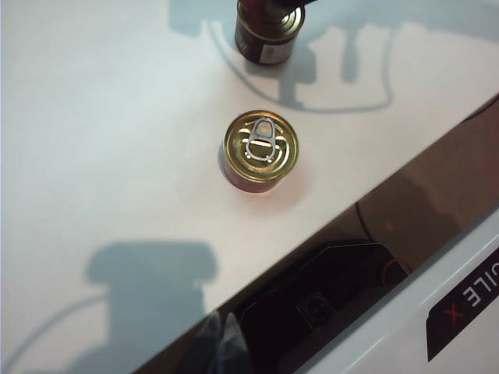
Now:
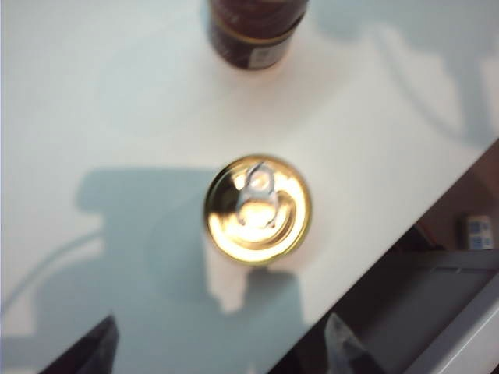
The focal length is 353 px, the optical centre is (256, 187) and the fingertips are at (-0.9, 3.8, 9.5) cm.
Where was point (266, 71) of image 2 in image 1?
[274, 68]
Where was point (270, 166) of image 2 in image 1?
[272, 119]
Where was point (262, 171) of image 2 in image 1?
[265, 122]
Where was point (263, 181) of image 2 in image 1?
[266, 129]
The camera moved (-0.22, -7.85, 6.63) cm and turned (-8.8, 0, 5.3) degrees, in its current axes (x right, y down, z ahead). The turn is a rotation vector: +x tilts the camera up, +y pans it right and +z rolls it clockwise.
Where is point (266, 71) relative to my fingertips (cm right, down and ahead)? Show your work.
Same point in image 1: (274, 68)
Lens distortion: small
Corrected for the turn = (274, 68) rotated by (8.8, 0, -5.3) degrees = (261, 3)
Shift in y = 3 - 71 = -68 px
Pixels from centre = 3 - 187 = -184 px
Depth = (focal length * move down - pixels from centre * move ahead) / shift = (353 * (-7.85) - (-184) * 6.63) / (-68) = (-2771.05 - (-1219.92)) / (-68) = -1551.13 / (-68) = 22.8 cm
Right of the camera = (x - centre x) * depth / focal length = (266 - 256) * 22.8 / 353 = 0.6 cm
Down from the camera = (y - centre y) * depth / focal length = (71 - 187) * 22.8 / 353 = -7.5 cm
From the fingertips = (right, down, depth) - fingertips = (0.6, -7.5, 22.8) - (-0.9, 3.8, 9.5) = (1.5, -11.3, 13.3) cm
Is that point where the fingertips would close? no
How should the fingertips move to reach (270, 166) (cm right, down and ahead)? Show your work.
Same point in image 1: (272, 119)
Lens distortion: small
Corrected for the turn = (272, 119) rotated by (8.8, 0, -5.3) degrees = (263, 59)
Shift in y = 59 - 166 = -107 px
Pixels from centre = 59 - 187 = -128 px
Depth = (focal length * move down - pixels from centre * move ahead) / shift = (353 * (-7.85) - (-128) * 6.63) / (-107) = (-2771.05 - (-848.64)) / (-107) = -1922.41 / (-107) = 18.0 cm
Right of the camera = (x - centre x) * depth / focal length = (270 - 256) * 18.0 / 353 = 0.7 cm
Down from the camera = (y - centre y) * depth / focal length = (166 - 187) * 18.0 / 353 = -1.1 cm
From the fingertips = (right, down, depth) - fingertips = (0.7, -1.1, 18.0) - (-0.9, 3.8, 9.5) = (1.6, -4.9, 8.5) cm
Is that point where the fingertips would close? no
